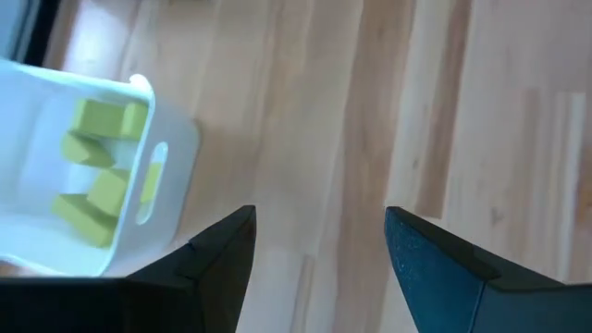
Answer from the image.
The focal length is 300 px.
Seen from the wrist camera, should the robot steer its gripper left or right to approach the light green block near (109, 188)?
Left
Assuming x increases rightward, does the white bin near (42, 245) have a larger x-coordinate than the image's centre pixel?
No
